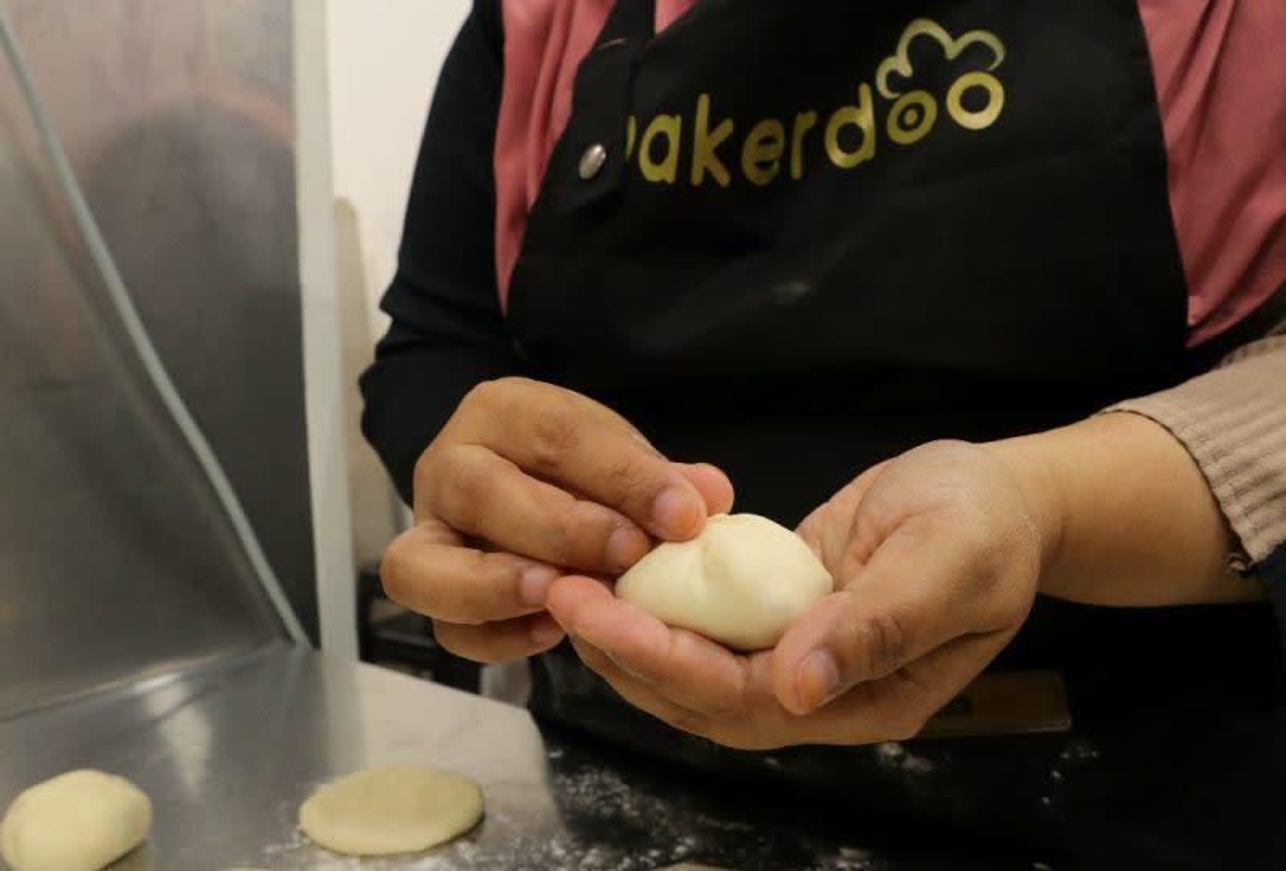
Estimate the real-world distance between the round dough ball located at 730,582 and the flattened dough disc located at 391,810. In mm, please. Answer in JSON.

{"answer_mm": 191}

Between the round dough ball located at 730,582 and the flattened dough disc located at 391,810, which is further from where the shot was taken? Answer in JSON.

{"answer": "flattened dough disc"}

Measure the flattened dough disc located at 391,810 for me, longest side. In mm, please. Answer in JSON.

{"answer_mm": 70}

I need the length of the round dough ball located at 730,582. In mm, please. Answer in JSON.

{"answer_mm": 70}

